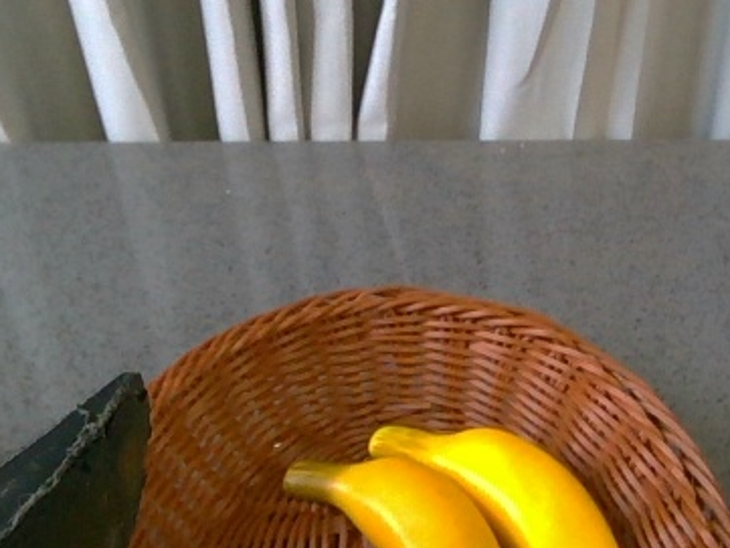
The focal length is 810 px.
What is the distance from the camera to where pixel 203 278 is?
0.525m

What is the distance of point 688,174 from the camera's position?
59.4 cm

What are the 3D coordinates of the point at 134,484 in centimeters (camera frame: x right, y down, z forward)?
(-2.7, 2.4, 9.7)

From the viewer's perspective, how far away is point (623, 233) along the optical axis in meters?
0.537

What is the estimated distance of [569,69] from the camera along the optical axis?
1.941ft

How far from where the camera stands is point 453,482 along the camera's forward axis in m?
0.330

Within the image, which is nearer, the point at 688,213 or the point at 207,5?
the point at 688,213

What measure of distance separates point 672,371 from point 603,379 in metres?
0.114

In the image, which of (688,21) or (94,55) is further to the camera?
(94,55)

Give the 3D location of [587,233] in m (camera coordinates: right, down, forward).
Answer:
(0.151, -0.027, 0.539)

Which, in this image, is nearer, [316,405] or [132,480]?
[132,480]

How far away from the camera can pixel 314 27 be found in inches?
24.02

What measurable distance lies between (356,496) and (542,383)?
0.099 metres

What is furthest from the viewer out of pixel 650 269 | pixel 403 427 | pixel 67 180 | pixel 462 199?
pixel 67 180

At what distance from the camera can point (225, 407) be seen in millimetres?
368

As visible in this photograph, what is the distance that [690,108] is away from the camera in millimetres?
640

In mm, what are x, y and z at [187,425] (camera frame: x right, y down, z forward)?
(-76, 64, 354)

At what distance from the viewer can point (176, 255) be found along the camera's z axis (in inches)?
21.56

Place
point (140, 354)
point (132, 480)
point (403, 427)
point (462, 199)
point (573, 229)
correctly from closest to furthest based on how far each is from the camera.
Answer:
point (132, 480) < point (403, 427) < point (140, 354) < point (573, 229) < point (462, 199)

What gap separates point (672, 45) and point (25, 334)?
500 mm

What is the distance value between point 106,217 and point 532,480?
15.32 inches

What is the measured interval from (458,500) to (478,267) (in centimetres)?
22.4

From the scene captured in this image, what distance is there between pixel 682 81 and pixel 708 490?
43.0 cm
